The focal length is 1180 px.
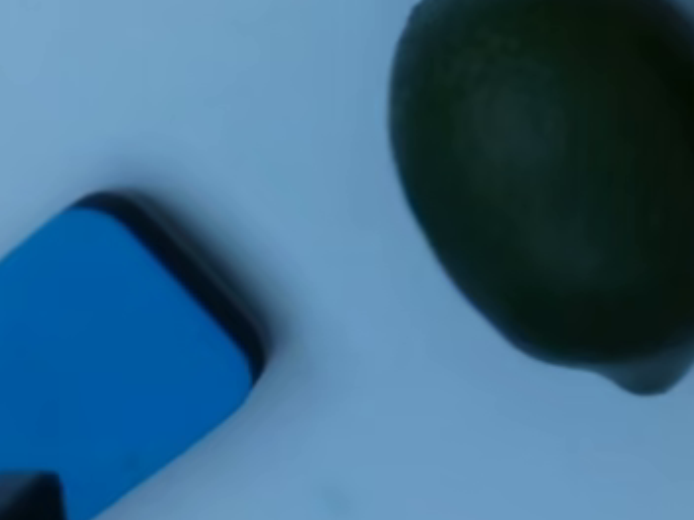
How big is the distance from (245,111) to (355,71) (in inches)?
0.95

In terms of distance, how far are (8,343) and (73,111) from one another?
0.050 meters

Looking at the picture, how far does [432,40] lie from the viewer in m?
0.204

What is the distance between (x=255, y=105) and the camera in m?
0.245

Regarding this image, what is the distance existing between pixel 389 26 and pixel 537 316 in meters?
0.071

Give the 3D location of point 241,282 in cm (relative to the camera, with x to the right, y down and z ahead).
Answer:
(-2.3, 0.5, 25.8)

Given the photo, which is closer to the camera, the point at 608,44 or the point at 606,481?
the point at 608,44

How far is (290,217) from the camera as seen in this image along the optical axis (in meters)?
0.252

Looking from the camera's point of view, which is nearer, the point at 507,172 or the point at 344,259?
the point at 507,172

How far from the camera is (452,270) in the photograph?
0.210 meters

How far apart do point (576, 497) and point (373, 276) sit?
0.070 m

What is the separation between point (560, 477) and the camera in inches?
10.55

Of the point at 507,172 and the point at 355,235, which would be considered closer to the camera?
the point at 507,172

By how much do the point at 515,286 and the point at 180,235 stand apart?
0.277 ft

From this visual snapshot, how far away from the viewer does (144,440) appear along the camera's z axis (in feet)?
0.842

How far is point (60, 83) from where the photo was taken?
246mm

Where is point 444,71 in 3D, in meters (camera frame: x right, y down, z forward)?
(0.016, -0.032, 0.199)

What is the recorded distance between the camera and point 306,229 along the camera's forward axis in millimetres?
253

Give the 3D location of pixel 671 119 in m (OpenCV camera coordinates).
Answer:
(0.054, -0.023, 0.194)

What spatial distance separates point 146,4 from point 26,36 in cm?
2.5

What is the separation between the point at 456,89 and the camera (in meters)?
0.197
